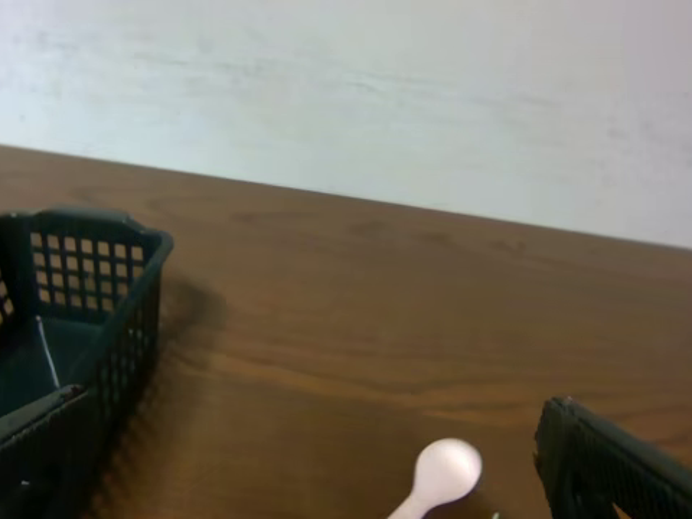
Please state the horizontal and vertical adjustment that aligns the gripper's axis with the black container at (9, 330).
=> The in-plane displacement from the gripper axis to the black container at (9, 330) amounts to 0.216 m left and 0.111 m down.
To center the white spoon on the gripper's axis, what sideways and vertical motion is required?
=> To point right at the white spoon, I need to shift 0.079 m right and 0.157 m down.
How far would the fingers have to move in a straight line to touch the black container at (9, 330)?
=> Right now, the black container is 0.315 m from the gripper tips.
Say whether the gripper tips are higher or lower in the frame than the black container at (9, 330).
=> The gripper tips are lower in the frame.
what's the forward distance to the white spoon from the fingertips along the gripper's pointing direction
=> The forward offset of the white spoon from the gripper's fingertips along the gripper's pointing direction is 0.129 m.
